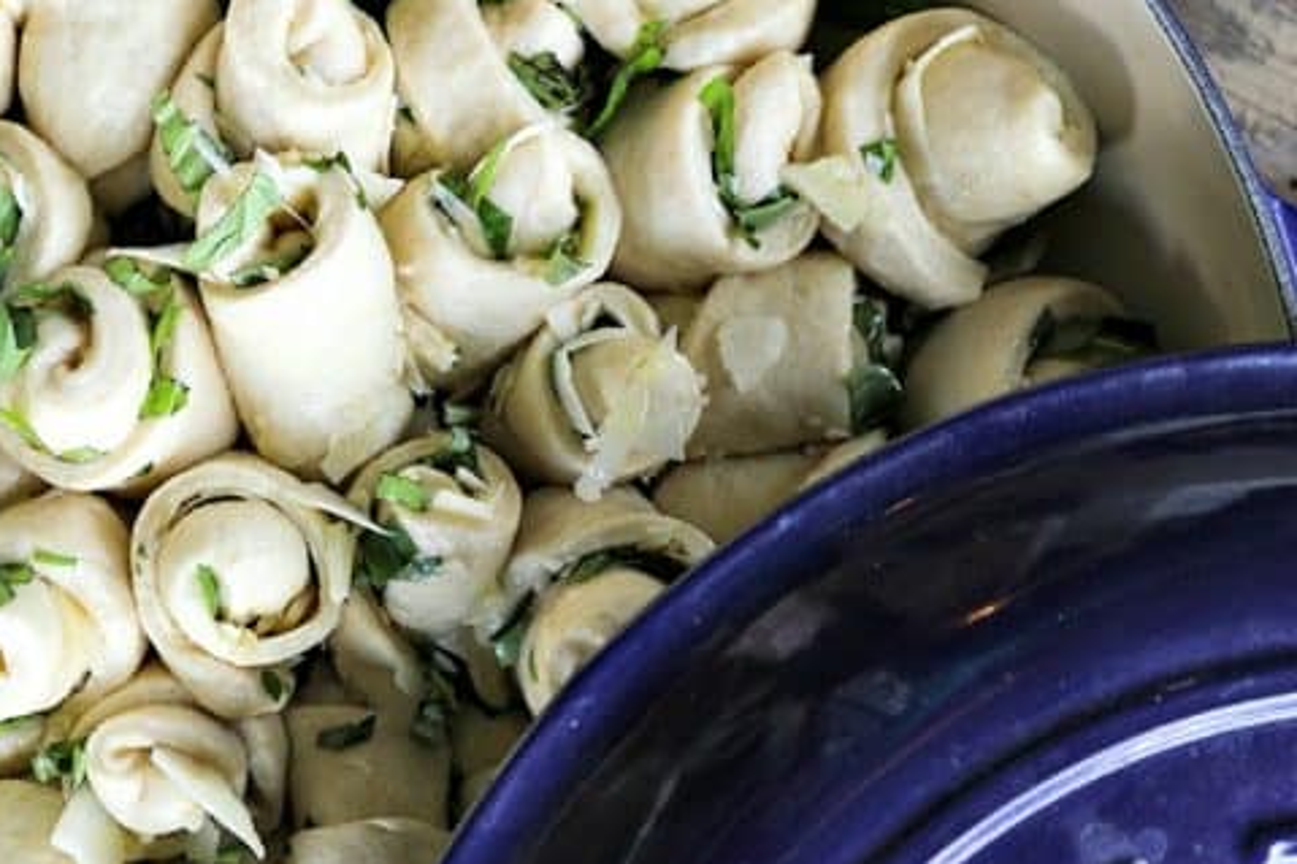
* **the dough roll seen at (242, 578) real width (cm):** 4
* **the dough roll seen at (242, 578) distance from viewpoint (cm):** 69
